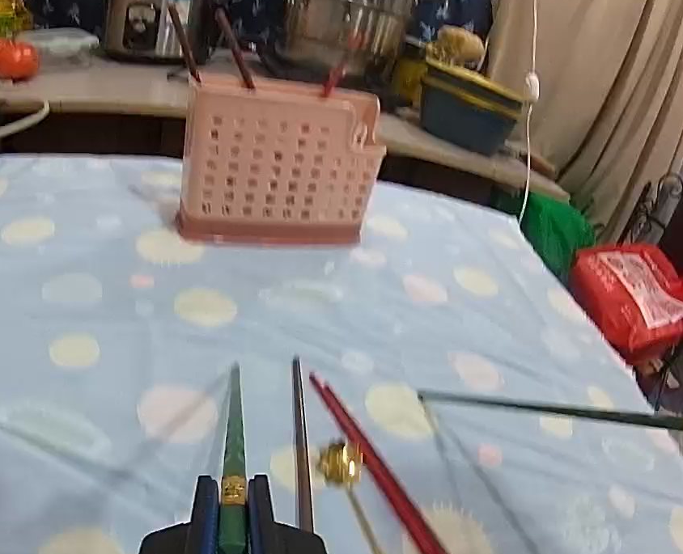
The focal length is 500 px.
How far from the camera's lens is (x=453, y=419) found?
1.119 ft

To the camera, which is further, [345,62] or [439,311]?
[345,62]

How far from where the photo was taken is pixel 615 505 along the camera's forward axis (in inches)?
12.43

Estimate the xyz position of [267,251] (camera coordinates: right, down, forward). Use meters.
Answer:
(-0.068, -0.024, 0.457)

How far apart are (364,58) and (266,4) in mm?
437

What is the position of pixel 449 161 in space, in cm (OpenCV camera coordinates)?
(20.1, -21.2, 88.2)

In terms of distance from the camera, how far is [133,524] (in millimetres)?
208

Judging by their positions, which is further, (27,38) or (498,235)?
(27,38)

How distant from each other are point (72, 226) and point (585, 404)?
50.0cm

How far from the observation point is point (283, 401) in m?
0.310

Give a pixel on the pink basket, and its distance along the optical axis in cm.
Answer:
(281, 167), 43.4 cm

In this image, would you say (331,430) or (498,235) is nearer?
(331,430)

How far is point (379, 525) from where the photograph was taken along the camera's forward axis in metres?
0.253

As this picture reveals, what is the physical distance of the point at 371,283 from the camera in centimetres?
46.1

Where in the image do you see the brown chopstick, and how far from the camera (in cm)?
(303, 458), 27.5 cm

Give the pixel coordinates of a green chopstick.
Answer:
[234, 438]

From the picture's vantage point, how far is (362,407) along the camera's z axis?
326 millimetres

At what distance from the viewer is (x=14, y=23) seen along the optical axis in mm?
800

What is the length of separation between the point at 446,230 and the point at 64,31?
2.769ft

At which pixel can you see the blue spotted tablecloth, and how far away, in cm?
(70, 288), 34.3 cm

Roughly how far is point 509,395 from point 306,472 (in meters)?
0.197
